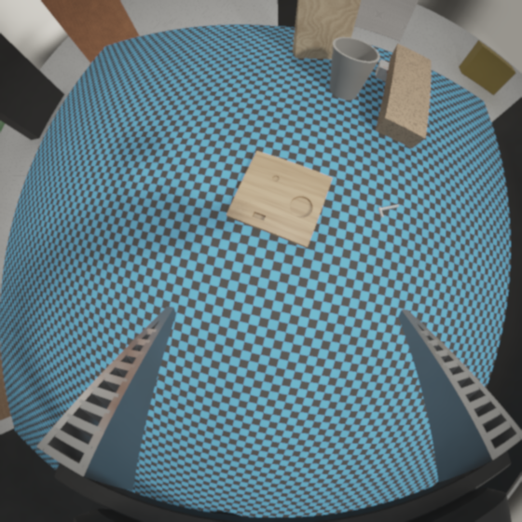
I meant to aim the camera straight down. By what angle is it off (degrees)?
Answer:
6 deg
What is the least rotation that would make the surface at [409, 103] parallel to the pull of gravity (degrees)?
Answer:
79 deg
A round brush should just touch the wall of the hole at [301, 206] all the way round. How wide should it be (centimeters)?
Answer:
2.7 centimetres
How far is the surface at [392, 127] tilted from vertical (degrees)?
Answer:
10 deg
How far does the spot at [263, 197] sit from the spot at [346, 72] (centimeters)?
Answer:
21.5 centimetres
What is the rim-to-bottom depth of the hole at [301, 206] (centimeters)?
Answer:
0.5 centimetres
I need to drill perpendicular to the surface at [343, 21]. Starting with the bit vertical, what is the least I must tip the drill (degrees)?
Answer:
90 deg
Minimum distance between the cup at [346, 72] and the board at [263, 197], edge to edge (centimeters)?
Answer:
15.2 centimetres
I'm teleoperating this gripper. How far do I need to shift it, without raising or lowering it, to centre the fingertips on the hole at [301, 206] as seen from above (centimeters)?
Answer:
10.6 centimetres
